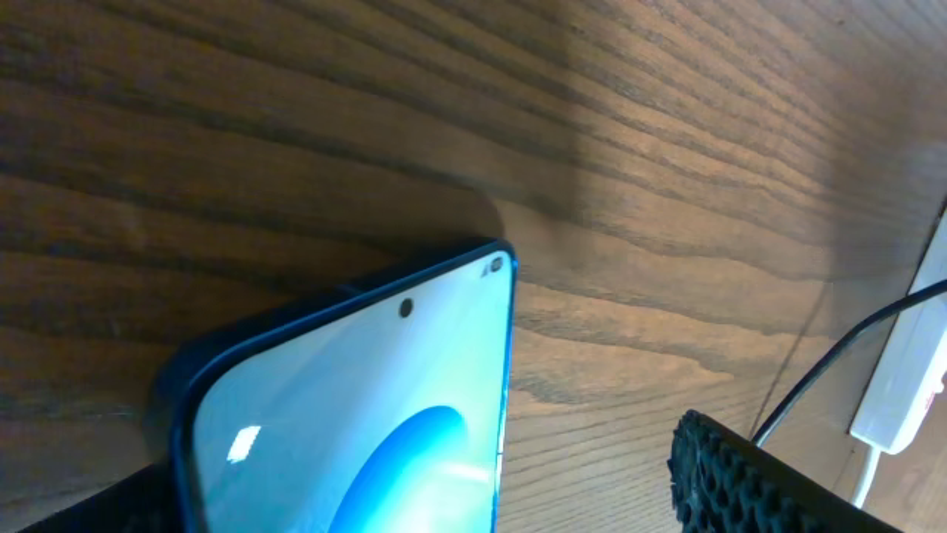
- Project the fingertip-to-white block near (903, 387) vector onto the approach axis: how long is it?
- 0.175 meters
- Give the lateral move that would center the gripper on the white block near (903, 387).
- right: 0.279 meters
